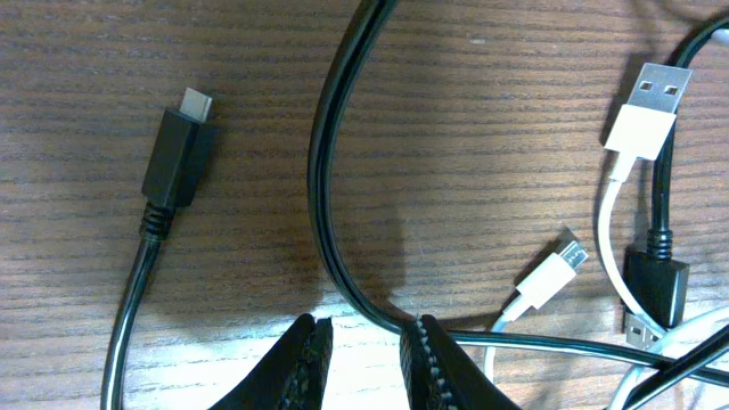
1. Let me know the depth of pixel column 545, row 136. Measure in millimetres.
~109mm
2. depth from camera for pixel column 507, row 29
Measure in millimetres.
~100mm
3. Could you work out the distance between pixel column 533, row 41 and pixel column 326, row 303, in millimetres?
~94mm
4. Let me know the depth of pixel column 490, row 230. Measure in millimetres.
~112mm
5. need distance pixel column 490, row 230 to pixel column 275, row 162
Measure in millimetres.
~66mm
